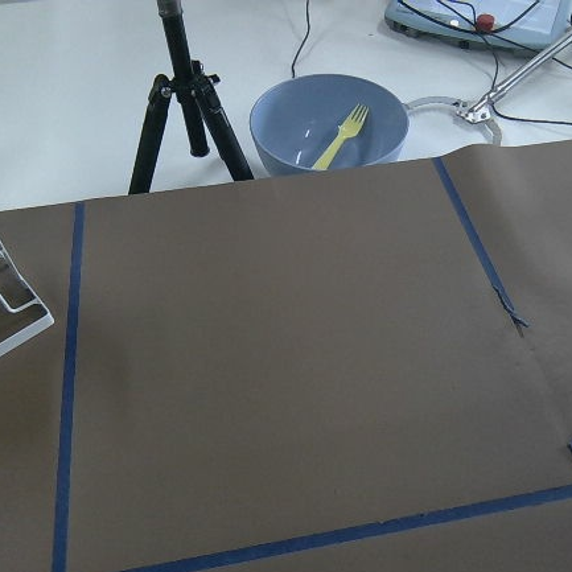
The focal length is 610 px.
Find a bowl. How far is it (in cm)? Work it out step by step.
Location: (296, 118)
Edges: (251, 130), (406, 112)
Apparent span = sqrt((406 - 251)^2 + (130 - 112)^2) = 156 px
True span: about 19.3 cm
Distance from the camera = focal length * true span / apparent span = 610 * 19.3 / 156 = 75.5 cm
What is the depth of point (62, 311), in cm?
57.0
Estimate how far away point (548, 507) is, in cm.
46.2
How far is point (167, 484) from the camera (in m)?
0.47
